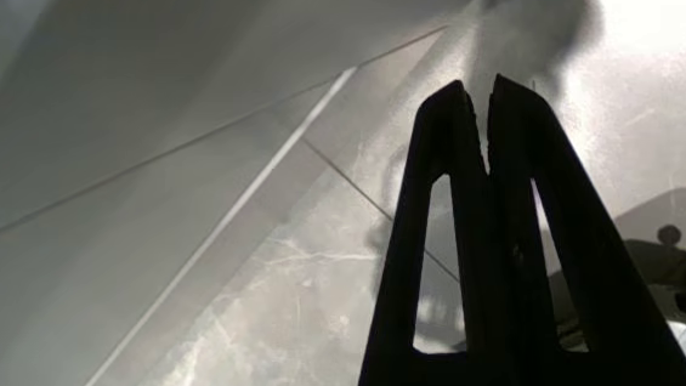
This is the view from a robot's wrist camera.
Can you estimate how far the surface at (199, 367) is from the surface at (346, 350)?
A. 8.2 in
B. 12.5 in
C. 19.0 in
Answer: A
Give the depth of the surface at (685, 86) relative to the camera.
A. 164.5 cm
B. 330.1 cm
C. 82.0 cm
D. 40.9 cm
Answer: C
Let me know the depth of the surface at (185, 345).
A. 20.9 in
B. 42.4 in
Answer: B
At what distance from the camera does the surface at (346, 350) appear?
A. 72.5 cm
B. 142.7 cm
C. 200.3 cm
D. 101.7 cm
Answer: D
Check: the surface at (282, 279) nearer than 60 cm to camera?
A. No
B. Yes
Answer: A
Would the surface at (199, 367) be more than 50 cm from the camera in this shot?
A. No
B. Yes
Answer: B
